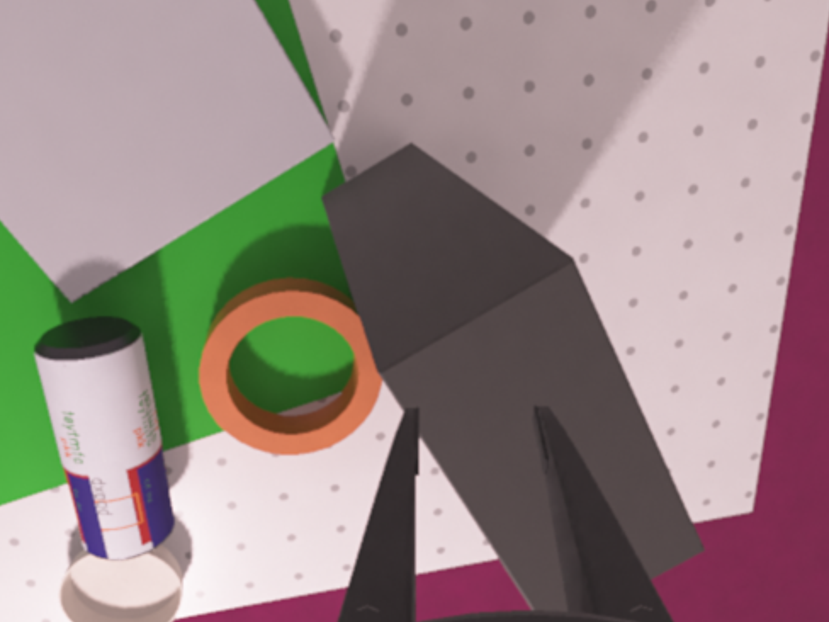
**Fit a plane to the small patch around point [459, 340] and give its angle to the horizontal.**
~1°

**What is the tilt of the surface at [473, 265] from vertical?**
~0°

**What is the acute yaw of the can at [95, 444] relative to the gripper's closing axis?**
~89°

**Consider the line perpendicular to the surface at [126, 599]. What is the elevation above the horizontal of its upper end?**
~90°

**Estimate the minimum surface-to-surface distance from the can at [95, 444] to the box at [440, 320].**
~5 inches

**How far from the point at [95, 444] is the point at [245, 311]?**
~4 inches

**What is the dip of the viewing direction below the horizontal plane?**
~67°

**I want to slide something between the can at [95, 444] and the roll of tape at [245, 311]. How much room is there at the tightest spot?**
~1 inch

